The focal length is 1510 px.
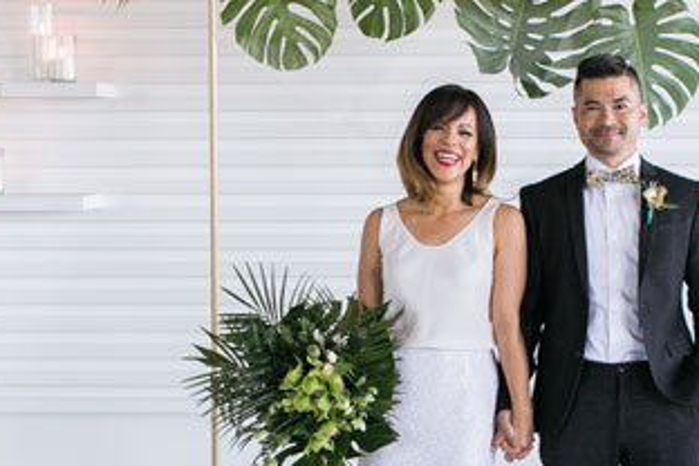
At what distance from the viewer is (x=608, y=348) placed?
145 inches

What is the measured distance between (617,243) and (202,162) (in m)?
1.97

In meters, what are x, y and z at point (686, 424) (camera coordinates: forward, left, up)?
(3.66, -0.83, -0.47)

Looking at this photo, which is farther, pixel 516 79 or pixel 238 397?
pixel 516 79

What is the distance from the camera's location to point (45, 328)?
17.7ft

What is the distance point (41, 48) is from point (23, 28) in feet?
0.62

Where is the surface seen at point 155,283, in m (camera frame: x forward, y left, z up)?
(5.34, 0.67, -0.18)

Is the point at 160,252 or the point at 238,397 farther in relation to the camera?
the point at 160,252

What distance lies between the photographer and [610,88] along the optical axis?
367cm

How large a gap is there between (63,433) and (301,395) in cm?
205

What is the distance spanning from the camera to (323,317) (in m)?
3.67

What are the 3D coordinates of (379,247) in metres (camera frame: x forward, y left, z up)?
(3.84, -0.08, -0.04)

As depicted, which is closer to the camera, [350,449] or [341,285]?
[350,449]

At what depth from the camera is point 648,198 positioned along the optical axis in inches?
145

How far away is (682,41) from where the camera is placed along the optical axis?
4.62m

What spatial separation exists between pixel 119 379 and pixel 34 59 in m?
1.13

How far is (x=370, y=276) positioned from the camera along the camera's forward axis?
12.7 feet

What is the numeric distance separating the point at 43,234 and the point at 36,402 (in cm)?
59

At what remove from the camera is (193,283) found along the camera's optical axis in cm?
533

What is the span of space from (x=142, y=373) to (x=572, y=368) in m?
2.10

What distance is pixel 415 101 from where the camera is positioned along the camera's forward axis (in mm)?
5095
